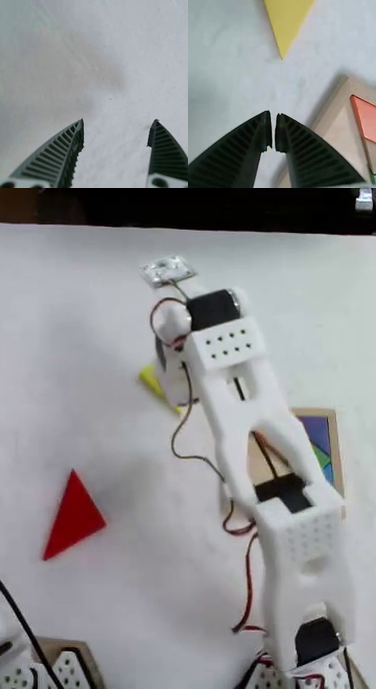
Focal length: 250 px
Input: What's the z-distance of the spot at <318, 124> from the camera, in mm? A rough figure will do. Digits only.
Output: 196
Input: How much distance lies between the spot at <304, 52> and the square wooden tray at <333, 94>, point to point, in mm? A rough figure will do. Digits only.
Output: 39
Input: For this image, determine the depth of the spot at <280, 121>. Give it in mm. A rough figure will do. Digits only.
Output: 123
Input: Where along the depth axis is the spot at <208, 20>, counting from the camera, in mm? A rough figure will do. Digits only.
Output: 178
Input: Tell me the distance between the spot at <236, 116> and the spot at <310, 88>. Give it in mm. A rough figure will do. Digits only.
Output: 65
Input: Quick check: how far is the spot at <208, 20> from the spot at <280, 121>, in mm? A rough figure will do. Digits only.
Output: 101
Input: Could you check if the square wooden tray at <333, 94> is closer to the camera than 300 millimetres? Yes or no?
Output: Yes.
Input: Where along the depth axis is the spot at <332, 82>, counting from the camera, in mm? A rough figure will do. Digits only.
Output: 188
